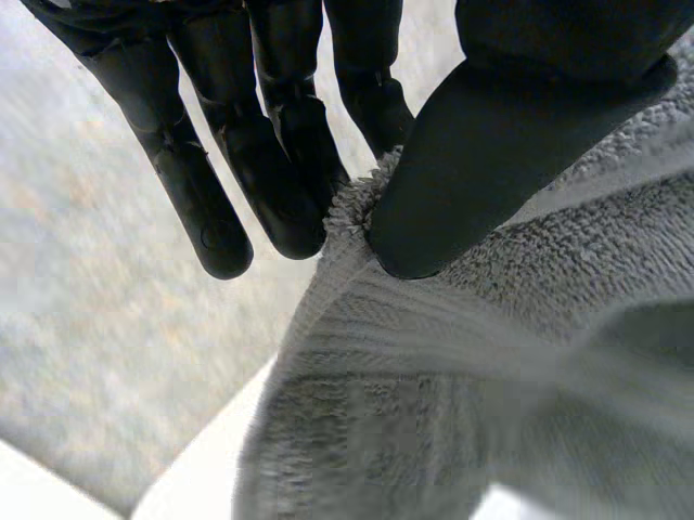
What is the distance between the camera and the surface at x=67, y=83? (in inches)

24.0 in

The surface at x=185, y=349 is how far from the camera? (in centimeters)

69.8 cm

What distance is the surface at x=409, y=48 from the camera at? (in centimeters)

81.5 cm

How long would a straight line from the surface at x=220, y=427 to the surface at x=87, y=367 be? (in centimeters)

22.3 cm

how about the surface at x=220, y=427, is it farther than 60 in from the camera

No

